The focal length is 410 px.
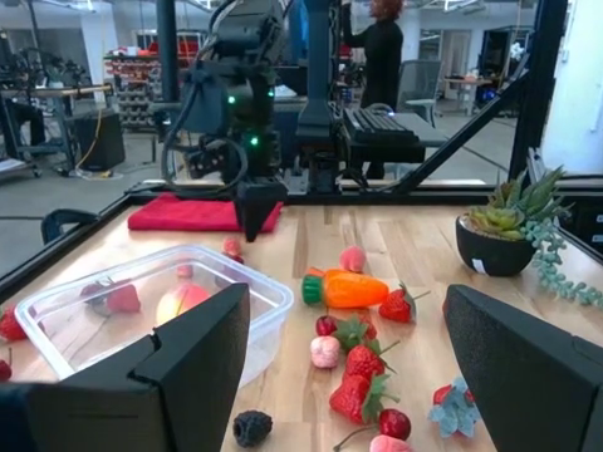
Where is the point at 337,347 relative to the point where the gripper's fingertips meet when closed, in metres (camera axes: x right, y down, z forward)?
(0.018, 0.085, 0.241)

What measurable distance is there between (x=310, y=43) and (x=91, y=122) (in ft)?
13.40

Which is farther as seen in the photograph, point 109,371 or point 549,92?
point 549,92

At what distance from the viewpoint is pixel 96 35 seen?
4.41 m

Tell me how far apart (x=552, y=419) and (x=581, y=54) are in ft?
11.17

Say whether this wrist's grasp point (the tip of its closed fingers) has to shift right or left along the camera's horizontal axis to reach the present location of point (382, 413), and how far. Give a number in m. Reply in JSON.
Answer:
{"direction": "right", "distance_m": 0.044}

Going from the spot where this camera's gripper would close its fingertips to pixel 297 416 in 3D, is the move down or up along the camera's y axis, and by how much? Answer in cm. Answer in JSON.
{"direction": "down", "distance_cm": 12.4}

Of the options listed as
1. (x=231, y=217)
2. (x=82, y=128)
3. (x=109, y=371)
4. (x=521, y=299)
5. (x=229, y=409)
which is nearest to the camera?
(x=109, y=371)

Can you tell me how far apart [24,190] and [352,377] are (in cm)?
425.6

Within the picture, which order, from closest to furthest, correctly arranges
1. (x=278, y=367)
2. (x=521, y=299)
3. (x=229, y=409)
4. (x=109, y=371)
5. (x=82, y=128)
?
(x=109, y=371)
(x=229, y=409)
(x=278, y=367)
(x=521, y=299)
(x=82, y=128)

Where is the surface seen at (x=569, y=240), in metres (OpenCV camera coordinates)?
(0.406, 0.022, 0.600)

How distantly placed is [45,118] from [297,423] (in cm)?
507.3

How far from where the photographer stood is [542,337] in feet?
0.24

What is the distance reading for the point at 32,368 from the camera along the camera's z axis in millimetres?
360

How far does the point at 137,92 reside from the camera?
4.53 metres

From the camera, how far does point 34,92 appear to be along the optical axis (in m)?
3.98

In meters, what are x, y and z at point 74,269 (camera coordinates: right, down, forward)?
(-0.298, 0.057, 0.539)

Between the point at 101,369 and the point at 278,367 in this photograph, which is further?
the point at 278,367

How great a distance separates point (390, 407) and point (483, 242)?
25.0cm

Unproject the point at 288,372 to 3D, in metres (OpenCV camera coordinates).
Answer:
(-0.011, 0.126, 0.349)

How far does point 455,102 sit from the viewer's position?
4093 mm

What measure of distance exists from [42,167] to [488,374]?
5088 mm

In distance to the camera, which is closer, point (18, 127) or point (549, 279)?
point (549, 279)

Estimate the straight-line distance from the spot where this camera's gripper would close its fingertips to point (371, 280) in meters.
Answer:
0.33

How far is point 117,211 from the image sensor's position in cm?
72.6

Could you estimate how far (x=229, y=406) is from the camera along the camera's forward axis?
0.09 m

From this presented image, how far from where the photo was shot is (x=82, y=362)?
0.36 meters
